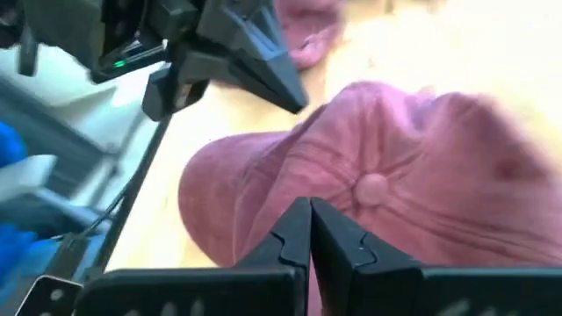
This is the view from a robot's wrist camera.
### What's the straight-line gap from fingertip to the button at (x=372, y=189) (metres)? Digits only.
0.058

